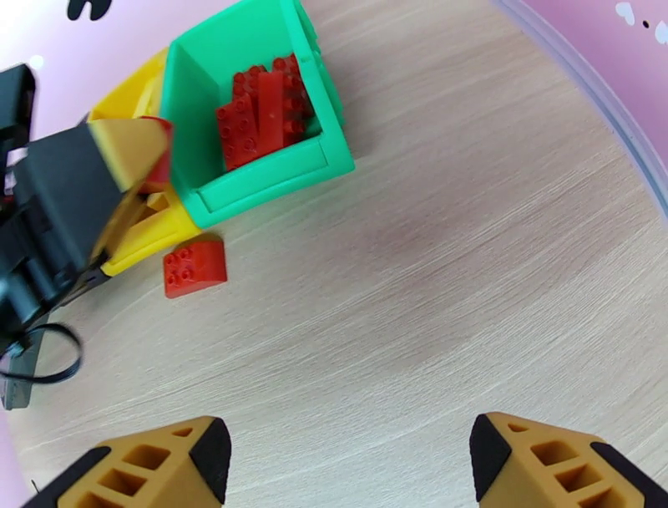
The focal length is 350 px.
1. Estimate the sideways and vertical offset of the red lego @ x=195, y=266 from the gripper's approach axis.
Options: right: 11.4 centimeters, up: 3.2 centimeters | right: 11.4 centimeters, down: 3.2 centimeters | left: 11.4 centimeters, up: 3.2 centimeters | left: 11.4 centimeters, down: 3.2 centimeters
left: 11.4 centimeters, down: 3.2 centimeters
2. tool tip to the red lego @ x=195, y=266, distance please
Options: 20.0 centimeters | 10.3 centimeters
20.0 centimeters
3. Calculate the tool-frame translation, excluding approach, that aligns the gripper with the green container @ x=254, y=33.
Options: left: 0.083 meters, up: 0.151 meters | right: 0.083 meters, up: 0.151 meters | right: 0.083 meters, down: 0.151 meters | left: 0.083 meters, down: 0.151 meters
left: 0.083 meters, up: 0.151 meters
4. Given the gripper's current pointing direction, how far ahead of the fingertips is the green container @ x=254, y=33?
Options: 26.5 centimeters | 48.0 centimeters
26.5 centimeters
